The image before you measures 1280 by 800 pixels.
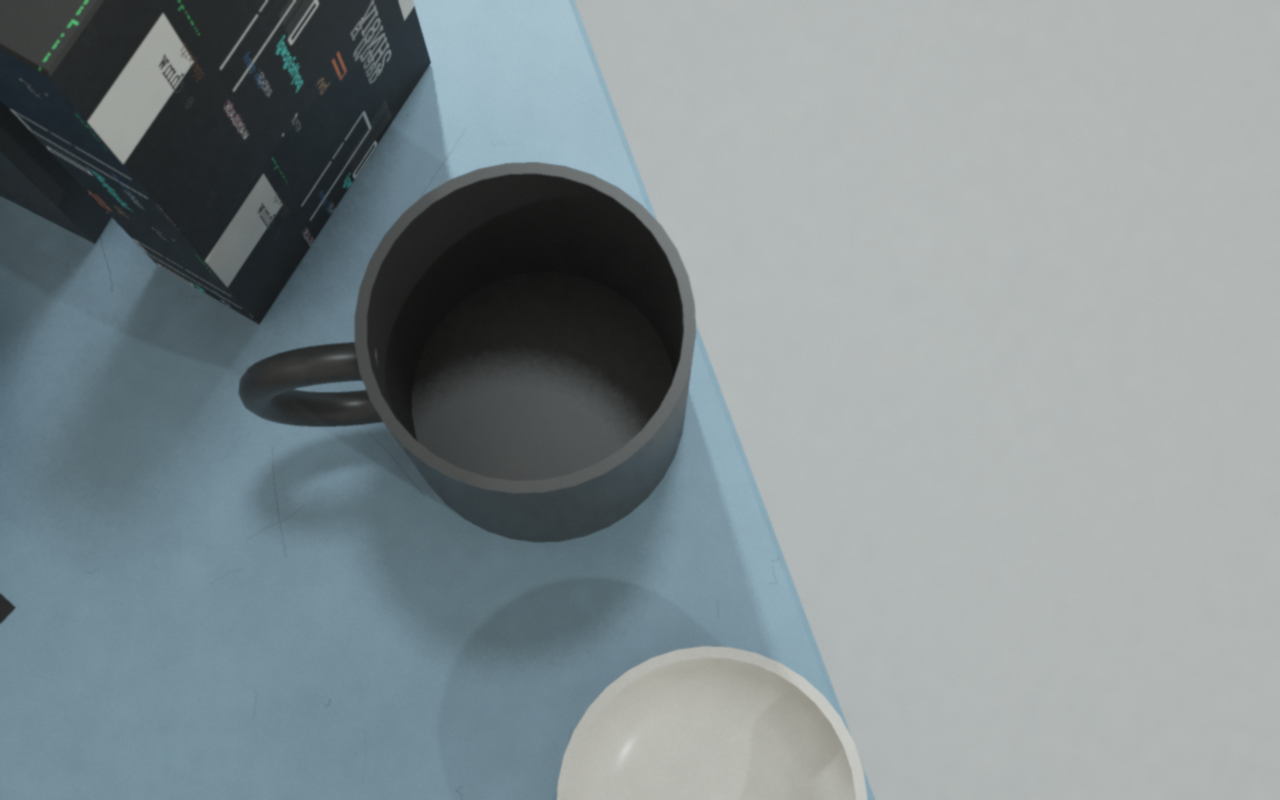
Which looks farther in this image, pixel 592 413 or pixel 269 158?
pixel 592 413

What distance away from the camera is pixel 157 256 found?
0.500 m

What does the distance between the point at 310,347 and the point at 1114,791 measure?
104.1cm

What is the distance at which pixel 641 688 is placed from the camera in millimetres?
479

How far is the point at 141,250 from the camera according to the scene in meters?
0.522

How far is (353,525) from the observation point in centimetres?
50.4

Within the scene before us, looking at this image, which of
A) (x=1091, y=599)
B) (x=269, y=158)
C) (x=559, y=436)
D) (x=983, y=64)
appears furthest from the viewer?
(x=983, y=64)

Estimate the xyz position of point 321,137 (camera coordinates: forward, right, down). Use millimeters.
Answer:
(481, -89, -73)

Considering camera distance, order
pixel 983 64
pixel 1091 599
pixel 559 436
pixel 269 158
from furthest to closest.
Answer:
1. pixel 983 64
2. pixel 1091 599
3. pixel 559 436
4. pixel 269 158

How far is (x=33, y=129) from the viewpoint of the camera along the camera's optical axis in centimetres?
40.6

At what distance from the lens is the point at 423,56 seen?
20.63 inches

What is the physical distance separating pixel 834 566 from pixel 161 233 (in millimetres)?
967

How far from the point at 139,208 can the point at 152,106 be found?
5.7cm

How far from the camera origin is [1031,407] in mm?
1386

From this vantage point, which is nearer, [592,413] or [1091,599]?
[592,413]

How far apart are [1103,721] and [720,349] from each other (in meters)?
0.415

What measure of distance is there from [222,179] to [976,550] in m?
1.014

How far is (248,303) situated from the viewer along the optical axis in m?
0.498

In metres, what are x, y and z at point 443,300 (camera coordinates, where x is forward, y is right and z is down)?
(0.500, -0.057, -0.029)

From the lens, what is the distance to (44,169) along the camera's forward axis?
0.470 m

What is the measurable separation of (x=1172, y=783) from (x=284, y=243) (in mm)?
1027

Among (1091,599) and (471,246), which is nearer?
(471,246)

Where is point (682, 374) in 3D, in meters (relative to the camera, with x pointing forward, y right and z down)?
(0.421, 0.010, -0.006)
